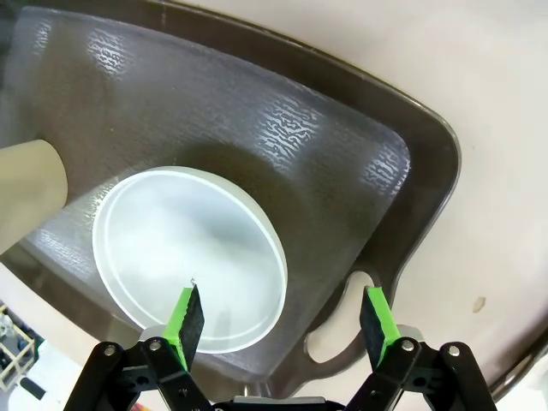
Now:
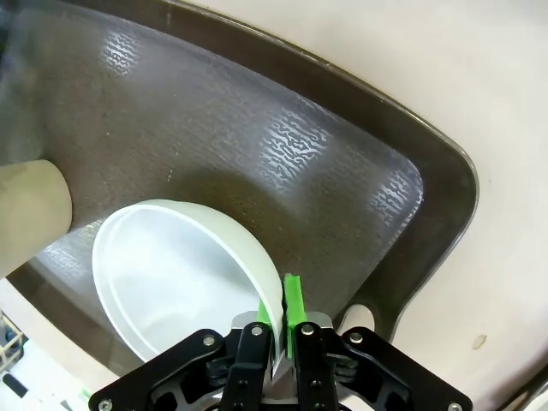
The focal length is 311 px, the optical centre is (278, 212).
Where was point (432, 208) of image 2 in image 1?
[419, 175]
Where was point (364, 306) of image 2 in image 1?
[363, 272]
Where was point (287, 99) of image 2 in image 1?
[277, 84]
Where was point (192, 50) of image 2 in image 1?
[186, 46]
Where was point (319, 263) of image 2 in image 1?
[318, 234]
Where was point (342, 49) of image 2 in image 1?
[325, 34]
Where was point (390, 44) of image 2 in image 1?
[368, 27]
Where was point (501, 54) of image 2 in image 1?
[475, 28]
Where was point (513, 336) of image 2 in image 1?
[511, 297]
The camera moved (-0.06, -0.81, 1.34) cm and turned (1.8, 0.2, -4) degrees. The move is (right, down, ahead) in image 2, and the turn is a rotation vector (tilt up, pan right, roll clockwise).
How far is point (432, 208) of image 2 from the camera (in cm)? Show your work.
In image 1: (419, 175)
Lens distortion: too large to triangulate
Estimated depth: about 15.0 cm
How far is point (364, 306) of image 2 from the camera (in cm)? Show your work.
In image 1: (363, 272)
Lens distortion: too large to triangulate
Estimated depth: about 17.8 cm
